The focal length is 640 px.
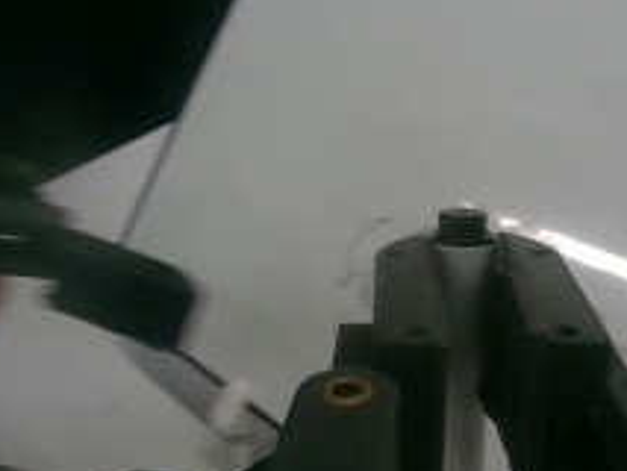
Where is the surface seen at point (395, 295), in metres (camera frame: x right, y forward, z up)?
(0.012, 0.088, -0.008)

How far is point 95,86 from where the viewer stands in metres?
0.533

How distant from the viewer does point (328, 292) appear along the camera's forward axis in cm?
25.1

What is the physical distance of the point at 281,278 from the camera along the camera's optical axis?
26.9 cm

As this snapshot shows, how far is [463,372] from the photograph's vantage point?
10.6cm

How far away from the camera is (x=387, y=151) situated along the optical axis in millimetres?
252

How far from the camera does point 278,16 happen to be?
318 mm

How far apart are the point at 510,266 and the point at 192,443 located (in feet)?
0.761

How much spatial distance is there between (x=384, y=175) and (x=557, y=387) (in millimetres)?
183

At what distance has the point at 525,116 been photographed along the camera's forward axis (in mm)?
218

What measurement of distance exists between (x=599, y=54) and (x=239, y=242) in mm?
166

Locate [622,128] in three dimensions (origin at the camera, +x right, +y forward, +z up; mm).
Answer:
(99, 195, 35)

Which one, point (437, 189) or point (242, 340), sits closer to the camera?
point (437, 189)

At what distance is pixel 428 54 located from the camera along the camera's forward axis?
0.253 meters

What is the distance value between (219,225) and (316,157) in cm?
5.8

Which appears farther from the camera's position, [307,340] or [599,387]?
[307,340]

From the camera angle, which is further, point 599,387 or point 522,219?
point 522,219
